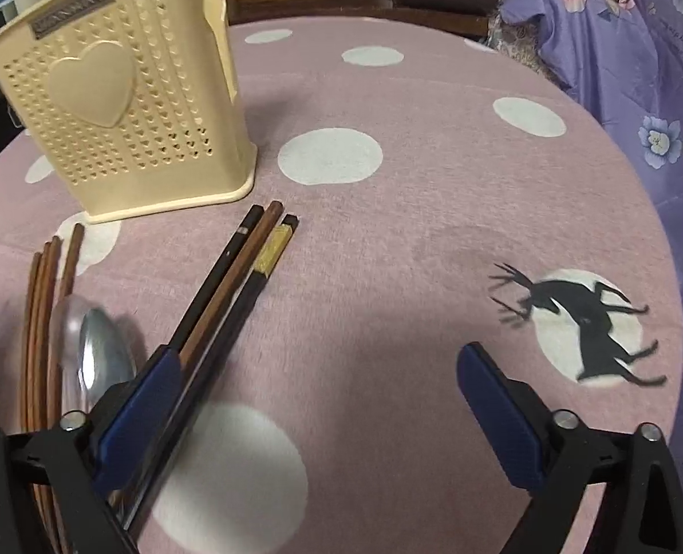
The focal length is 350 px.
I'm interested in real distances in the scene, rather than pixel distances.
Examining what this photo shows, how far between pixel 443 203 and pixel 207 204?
0.151m

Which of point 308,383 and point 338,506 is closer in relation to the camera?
point 338,506

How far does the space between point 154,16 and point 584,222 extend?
27.3 cm

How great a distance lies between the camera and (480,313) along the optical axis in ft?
0.538

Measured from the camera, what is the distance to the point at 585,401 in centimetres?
13.2

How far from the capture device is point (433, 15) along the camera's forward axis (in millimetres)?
484

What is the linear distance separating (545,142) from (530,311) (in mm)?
166

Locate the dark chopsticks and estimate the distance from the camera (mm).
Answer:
[246, 295], 169 mm

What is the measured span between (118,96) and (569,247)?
27.1cm

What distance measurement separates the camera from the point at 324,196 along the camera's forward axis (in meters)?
0.214

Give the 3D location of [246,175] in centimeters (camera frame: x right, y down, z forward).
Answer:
(-6.2, -6.6, 21.8)

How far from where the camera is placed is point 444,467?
12.5 centimetres

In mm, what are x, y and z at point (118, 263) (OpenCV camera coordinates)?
(-143, -6, 195)

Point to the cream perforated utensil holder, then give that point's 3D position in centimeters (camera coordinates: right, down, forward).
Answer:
[129,119], at (-11.6, -8.5, 15.3)

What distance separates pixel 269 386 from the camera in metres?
0.150

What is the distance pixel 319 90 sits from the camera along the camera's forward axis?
30.0 centimetres

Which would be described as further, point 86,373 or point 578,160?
point 578,160

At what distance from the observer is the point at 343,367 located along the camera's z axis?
0.154 m

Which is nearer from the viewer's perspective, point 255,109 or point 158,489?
point 158,489
